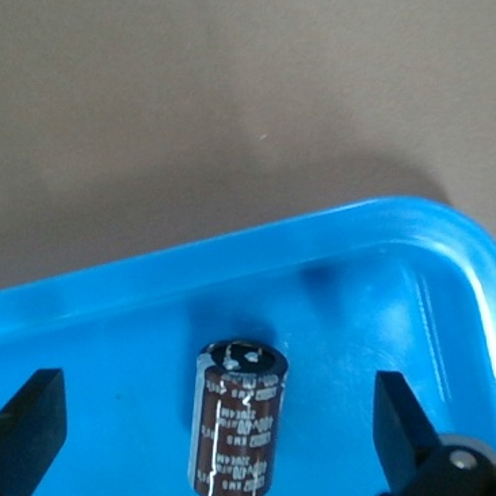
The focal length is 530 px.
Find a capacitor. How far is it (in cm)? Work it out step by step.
Location: (240, 373)
Edges: (194, 417), (277, 429)
Apparent span = sqrt((277 - 194)^2 + (429 - 417)^2) = 84 px
Real span: about 2.7 cm
Depth = focal length * real span / apparent span = 530 * 2.7 / 84 = 17.0 cm
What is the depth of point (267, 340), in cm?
18.9
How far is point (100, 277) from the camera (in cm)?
15.6
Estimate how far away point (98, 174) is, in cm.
18.5
